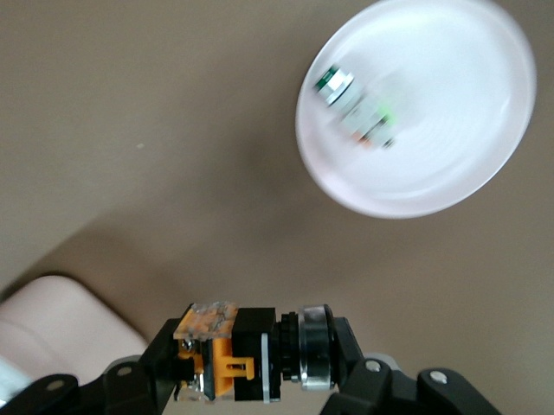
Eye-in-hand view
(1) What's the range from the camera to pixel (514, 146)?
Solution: About 28.3 centimeters from the camera.
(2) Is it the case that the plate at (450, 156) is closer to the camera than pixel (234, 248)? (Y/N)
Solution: Y
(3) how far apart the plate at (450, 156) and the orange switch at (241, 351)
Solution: Best guess: 26.7 centimeters.
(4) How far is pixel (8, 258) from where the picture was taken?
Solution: I'd say 45.2 centimeters.
